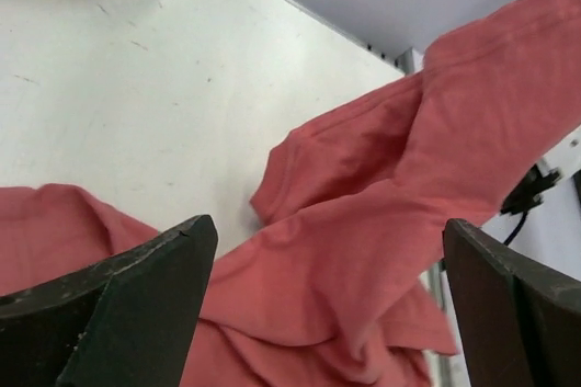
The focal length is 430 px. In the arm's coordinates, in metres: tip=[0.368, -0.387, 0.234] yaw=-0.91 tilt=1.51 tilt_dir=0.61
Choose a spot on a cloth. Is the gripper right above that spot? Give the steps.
Cloth: at (318, 322)
Where the gripper would land: (149, 348)
Error right in the picture ≈ 0.105 m
Error up in the picture ≈ 0.024 m
Picture right, in the arm's axes = (cos(yaw), sin(yaw)) = (cos(-0.91), sin(-0.91)) = (0.614, -0.790)
Picture up, in the arm's axes = (-sin(yaw), cos(yaw)) = (0.790, 0.614)
Move = error right * picture right + error up * picture up = 0.105 * (0.614, -0.790) + 0.024 * (0.790, 0.614) = (0.083, -0.068) m
Goal = tip + move = (0.368, -0.387) + (0.083, -0.068) = (0.451, -0.455) m
Length of the move = sqrt(0.083^2 + (-0.068)^2) = 0.107 m
Lined up (within 0.02 m)? 0.107 >= 0.02, so no
